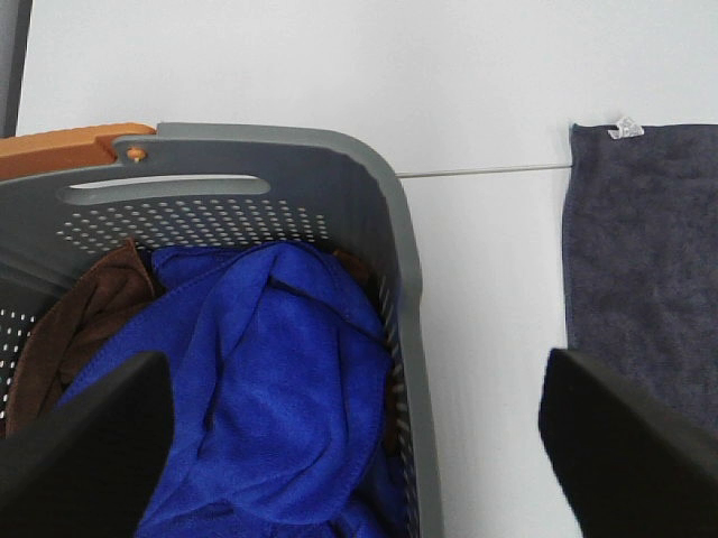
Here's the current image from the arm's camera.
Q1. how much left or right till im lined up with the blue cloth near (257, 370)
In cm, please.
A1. Left by 6.0 centimeters.

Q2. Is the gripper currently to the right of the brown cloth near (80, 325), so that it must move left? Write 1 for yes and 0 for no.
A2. 1

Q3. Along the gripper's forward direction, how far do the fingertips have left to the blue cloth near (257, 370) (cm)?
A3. 20.0 centimeters.

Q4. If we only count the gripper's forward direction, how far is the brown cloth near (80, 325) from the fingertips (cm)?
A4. 23.1 centimeters.

